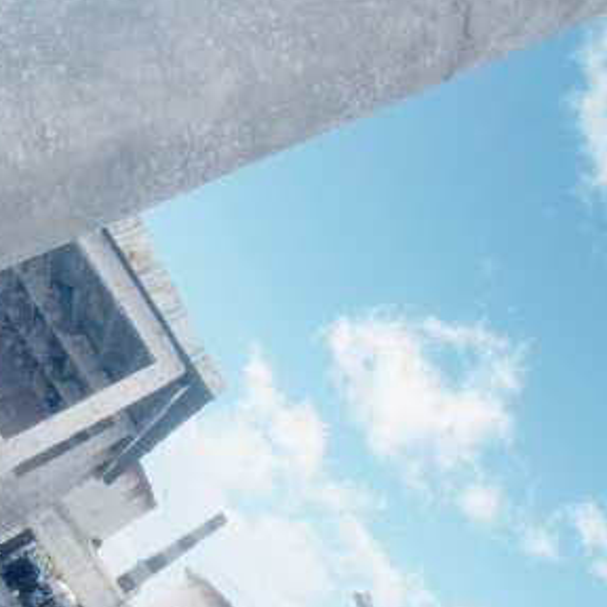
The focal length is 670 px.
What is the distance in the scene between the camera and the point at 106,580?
63.2 metres

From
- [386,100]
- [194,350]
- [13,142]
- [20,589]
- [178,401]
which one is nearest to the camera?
[13,142]

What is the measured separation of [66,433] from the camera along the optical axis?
1132 centimetres

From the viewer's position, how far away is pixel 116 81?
3.80ft

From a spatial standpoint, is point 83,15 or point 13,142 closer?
point 13,142

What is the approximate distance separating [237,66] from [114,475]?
2746 centimetres

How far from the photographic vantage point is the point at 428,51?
1.54 m

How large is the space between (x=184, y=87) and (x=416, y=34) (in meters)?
0.54

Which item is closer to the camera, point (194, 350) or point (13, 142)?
point (13, 142)

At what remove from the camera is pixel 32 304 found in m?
22.9

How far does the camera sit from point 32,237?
117cm

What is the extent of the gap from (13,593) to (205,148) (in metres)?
78.5

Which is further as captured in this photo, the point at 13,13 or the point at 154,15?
the point at 154,15

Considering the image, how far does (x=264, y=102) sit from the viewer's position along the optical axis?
132 cm

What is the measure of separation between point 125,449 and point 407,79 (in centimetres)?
2005

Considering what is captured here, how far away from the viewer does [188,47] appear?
1.22m

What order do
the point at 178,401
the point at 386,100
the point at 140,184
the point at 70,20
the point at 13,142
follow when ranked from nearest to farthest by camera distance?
the point at 13,142, the point at 70,20, the point at 140,184, the point at 386,100, the point at 178,401

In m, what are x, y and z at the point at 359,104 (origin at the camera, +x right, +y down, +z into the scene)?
(0.13, -0.40, 1.50)

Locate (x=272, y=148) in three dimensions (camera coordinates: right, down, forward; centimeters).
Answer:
(-5, -29, 143)

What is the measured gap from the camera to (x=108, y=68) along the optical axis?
115cm

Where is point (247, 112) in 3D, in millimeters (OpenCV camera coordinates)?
(-91, -327, 1306)

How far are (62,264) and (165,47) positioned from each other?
17595 millimetres

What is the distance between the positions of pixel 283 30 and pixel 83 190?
0.46 metres
